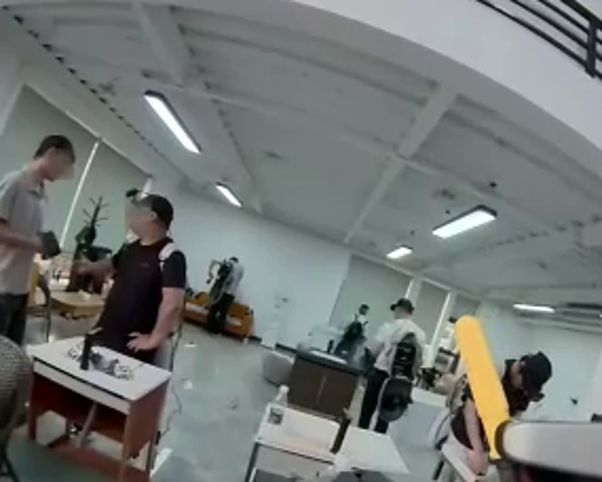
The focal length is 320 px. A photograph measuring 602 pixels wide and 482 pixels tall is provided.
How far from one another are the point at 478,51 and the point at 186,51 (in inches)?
85.38

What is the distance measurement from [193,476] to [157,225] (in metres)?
1.674

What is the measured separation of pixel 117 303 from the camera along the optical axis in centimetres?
173.6

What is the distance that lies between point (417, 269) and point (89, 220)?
195.10 inches

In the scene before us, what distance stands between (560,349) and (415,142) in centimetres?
391.5

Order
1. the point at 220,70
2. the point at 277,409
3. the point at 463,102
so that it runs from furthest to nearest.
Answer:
the point at 220,70
the point at 463,102
the point at 277,409

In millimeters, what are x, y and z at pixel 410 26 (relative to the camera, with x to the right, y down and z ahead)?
(490, -1093, 1451)

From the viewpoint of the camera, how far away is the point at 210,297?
525.6 cm

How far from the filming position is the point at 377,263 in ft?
15.444

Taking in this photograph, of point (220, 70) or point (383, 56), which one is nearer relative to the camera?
point (383, 56)

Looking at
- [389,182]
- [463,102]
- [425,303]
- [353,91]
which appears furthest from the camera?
[425,303]

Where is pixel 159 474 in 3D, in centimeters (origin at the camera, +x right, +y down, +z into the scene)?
(-102.2, 147.8, 173.0)

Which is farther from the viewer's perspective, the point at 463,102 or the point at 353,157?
the point at 353,157

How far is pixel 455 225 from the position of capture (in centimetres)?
306.0

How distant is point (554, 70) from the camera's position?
4.607ft

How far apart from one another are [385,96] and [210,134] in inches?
94.85

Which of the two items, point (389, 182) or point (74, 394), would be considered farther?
point (389, 182)

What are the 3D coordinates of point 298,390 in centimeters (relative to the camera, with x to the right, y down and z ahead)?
(-6.5, 162.8, 327.7)

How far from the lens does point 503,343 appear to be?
3833 mm

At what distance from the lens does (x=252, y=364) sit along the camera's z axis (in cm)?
477.5

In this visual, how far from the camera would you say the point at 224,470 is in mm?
1989

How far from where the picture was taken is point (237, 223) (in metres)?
5.465

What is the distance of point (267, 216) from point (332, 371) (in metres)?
2.967
